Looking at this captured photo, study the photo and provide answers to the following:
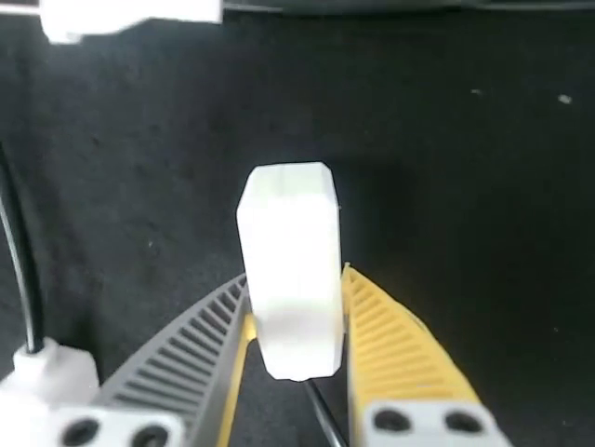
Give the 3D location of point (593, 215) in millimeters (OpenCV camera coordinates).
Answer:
(86, -1, 119)

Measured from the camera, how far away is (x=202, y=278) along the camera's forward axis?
13.0 cm

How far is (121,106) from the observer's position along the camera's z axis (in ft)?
0.371

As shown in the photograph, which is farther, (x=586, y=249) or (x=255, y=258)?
(x=586, y=249)

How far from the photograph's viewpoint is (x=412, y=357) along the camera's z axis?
8.9 centimetres

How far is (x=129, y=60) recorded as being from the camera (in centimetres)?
10.9

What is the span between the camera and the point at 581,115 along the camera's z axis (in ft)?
0.361

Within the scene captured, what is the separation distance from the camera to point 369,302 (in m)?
0.106

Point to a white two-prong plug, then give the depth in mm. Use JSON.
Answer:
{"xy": [290, 270], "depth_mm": 96}

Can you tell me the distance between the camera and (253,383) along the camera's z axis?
0.142m

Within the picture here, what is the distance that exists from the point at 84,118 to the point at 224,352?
73mm

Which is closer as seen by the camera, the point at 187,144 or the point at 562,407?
the point at 187,144

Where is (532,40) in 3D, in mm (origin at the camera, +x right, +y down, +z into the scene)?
(61, -44, 105)

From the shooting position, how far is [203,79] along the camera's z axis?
0.110 meters

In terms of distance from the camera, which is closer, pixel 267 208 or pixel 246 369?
pixel 267 208

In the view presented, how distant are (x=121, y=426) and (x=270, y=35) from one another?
0.091 m

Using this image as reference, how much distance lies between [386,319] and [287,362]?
0.096 ft

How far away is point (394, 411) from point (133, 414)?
4.4 cm
